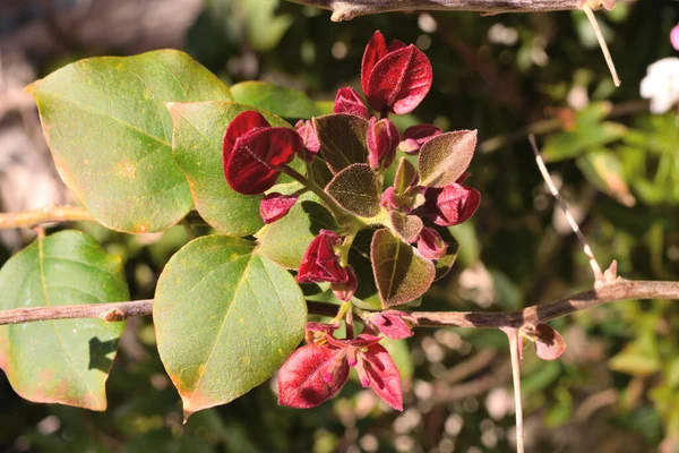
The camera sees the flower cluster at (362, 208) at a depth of 23 cm.
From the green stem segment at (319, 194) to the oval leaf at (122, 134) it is 6 cm.
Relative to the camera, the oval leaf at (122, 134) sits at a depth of 26 cm.
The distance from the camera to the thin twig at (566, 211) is 26 cm.
